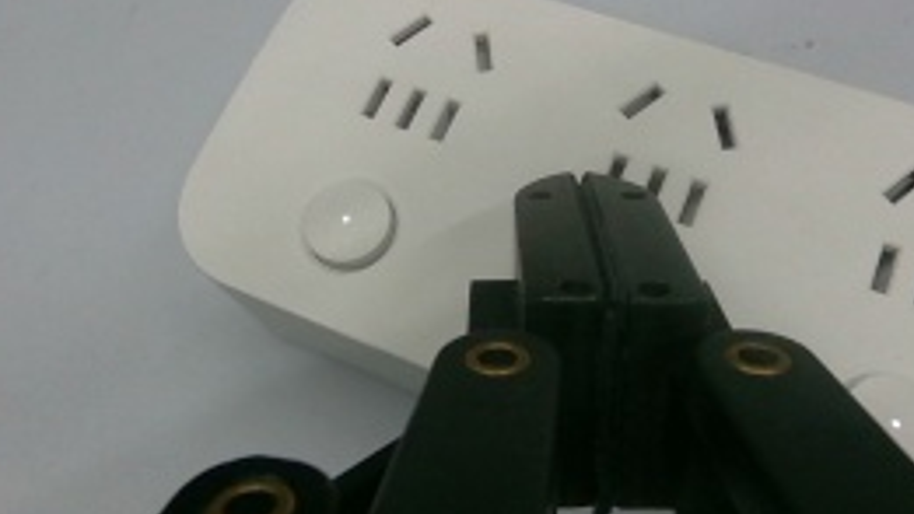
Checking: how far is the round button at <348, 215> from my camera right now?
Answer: It's 124 millimetres away.
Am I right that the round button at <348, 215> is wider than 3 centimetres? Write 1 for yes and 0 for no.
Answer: 0
